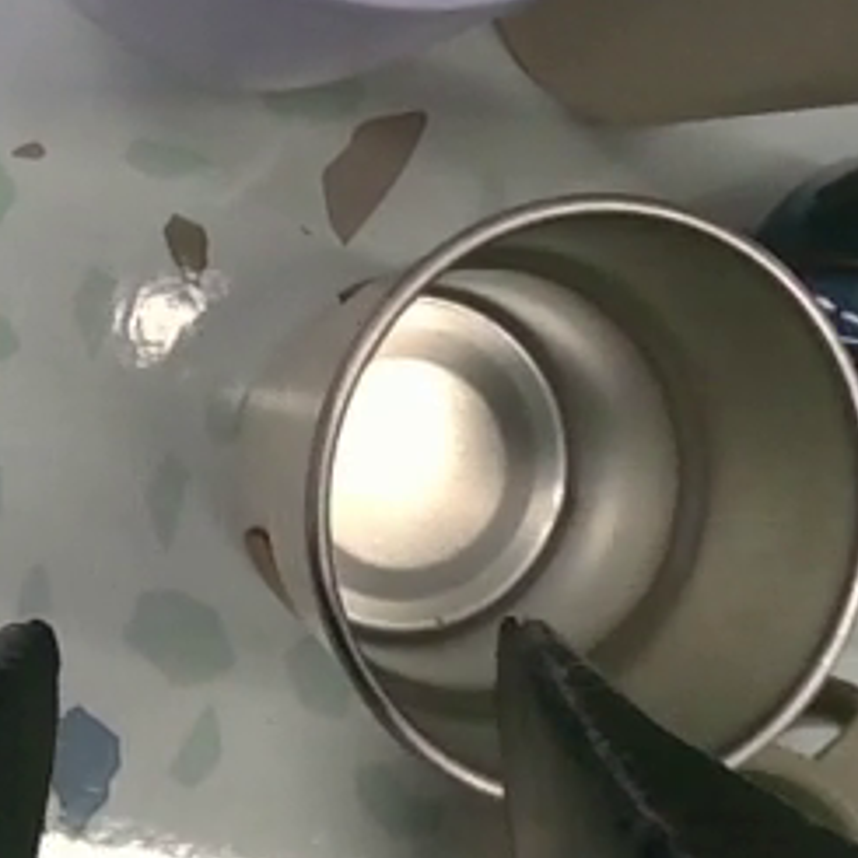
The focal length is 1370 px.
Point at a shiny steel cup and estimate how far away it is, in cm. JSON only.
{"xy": [586, 425], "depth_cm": 24.5}
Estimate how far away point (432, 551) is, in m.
0.251
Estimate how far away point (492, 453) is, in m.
0.253
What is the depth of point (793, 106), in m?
0.211
